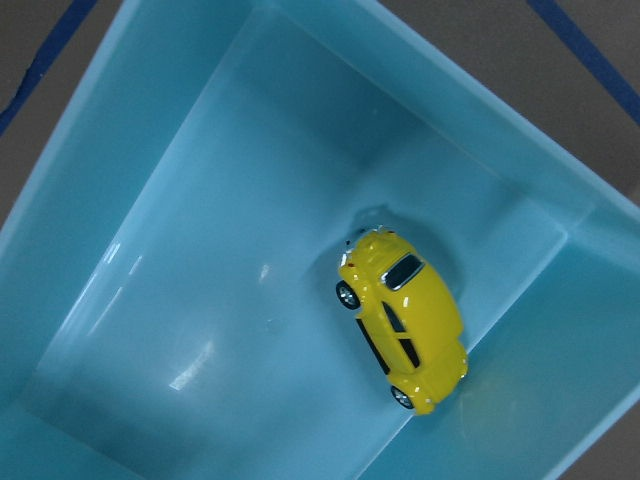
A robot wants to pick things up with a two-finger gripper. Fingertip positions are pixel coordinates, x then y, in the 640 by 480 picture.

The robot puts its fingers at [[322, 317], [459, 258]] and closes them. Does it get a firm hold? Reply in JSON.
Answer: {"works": true}

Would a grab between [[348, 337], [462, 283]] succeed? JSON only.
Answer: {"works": true}

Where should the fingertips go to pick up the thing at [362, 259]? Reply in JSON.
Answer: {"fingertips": [[347, 337], [461, 279]]}

